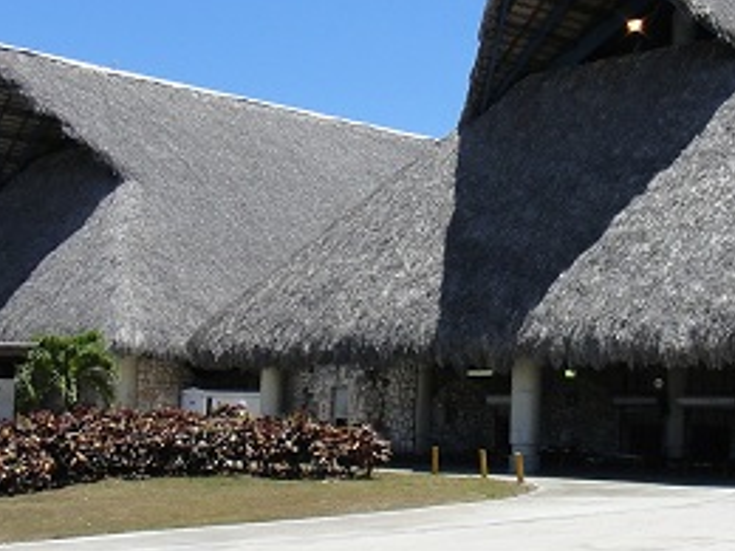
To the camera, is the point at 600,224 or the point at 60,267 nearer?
the point at 600,224

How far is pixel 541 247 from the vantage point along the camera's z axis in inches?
1084

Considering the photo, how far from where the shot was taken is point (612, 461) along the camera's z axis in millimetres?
30656

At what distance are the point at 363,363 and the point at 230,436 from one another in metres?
4.79

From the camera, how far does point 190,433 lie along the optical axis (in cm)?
2413

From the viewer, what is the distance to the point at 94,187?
38.0 metres

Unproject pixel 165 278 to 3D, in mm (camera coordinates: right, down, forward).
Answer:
(-4413, 49, 34617)

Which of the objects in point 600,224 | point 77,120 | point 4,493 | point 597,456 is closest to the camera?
point 4,493

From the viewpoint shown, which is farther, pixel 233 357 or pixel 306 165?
pixel 306 165

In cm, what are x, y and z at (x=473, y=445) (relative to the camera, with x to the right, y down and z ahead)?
(227, 360, 3279)

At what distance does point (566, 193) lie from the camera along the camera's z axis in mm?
28317

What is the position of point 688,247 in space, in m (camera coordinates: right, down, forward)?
(5.23, -0.46, 24.73)

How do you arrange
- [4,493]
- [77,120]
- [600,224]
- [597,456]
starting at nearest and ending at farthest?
[4,493]
[600,224]
[597,456]
[77,120]

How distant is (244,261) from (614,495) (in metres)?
16.6

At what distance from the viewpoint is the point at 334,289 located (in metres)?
30.3

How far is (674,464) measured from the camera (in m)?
29.5

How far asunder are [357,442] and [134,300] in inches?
392

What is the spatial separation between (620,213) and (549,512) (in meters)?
8.82

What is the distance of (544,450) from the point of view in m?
32.5

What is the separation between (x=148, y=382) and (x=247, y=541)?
18.5 metres

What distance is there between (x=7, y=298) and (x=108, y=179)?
3.72 meters

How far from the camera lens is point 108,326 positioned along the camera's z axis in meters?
32.6
